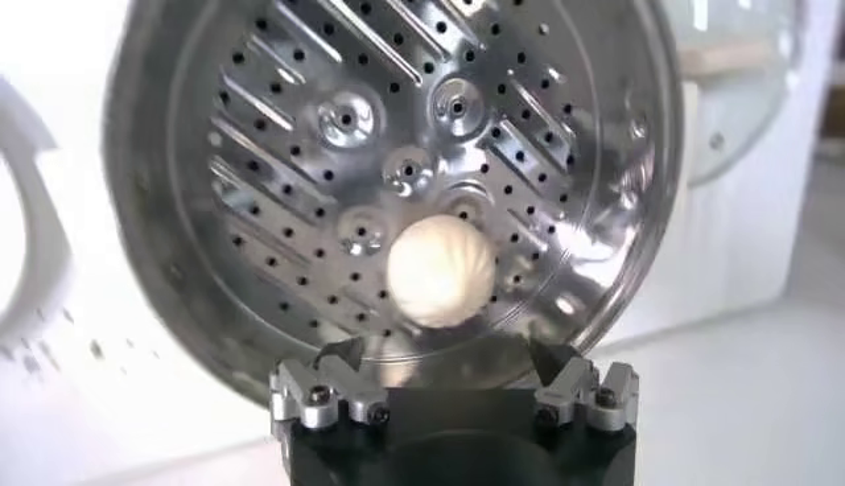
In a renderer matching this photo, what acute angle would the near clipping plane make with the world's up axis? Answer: 68 deg
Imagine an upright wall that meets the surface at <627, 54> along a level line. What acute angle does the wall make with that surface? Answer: 7 deg
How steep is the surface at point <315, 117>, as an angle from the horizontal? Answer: 1 deg
